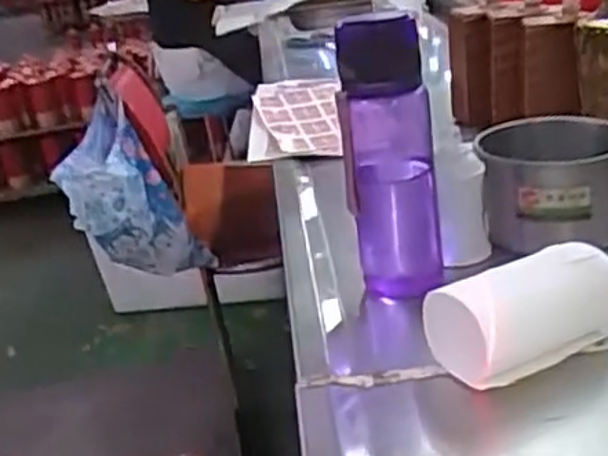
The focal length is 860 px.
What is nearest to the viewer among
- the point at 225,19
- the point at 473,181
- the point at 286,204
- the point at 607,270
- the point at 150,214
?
the point at 607,270

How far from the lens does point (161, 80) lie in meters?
2.76

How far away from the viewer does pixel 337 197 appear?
1140 millimetres

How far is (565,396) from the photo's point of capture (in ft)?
1.86

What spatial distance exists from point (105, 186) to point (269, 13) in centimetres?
116.0

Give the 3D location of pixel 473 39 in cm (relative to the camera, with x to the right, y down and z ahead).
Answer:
(21.8, -24.2, 109.6)

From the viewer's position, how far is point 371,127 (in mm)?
691

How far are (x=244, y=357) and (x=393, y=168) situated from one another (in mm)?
1339

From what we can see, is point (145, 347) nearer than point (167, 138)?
No

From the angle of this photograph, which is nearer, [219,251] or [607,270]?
[607,270]

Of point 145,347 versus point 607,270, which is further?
point 145,347

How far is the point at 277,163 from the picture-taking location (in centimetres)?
112.5

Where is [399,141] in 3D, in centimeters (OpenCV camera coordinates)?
(8.0, -7.2, 71.0)

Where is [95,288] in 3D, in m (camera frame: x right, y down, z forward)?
(-0.618, 0.184, 2.633)

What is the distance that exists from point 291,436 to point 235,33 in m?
1.17

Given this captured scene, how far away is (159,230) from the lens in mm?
1473

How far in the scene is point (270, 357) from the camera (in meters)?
1.95

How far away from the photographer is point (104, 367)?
2173 mm

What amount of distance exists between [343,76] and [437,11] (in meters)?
1.62

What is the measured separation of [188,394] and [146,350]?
1.140 feet

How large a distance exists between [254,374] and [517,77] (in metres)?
1.09

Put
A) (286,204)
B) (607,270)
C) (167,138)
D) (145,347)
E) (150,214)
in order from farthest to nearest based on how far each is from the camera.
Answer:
1. (145,347)
2. (167,138)
3. (150,214)
4. (286,204)
5. (607,270)

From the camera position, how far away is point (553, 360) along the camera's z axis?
59.2 centimetres
